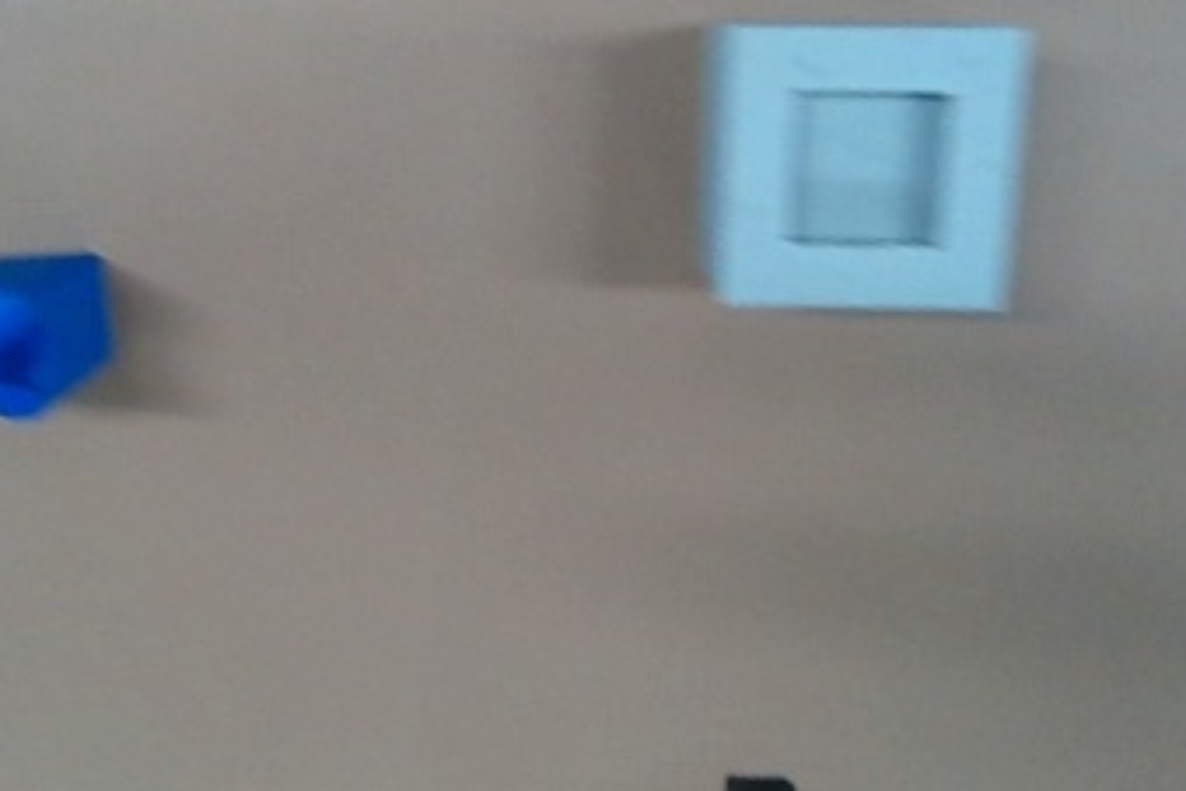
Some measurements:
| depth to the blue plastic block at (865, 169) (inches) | 17.3 |
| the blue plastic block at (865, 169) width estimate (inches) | 3.9 |
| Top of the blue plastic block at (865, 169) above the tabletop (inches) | 3.1 |
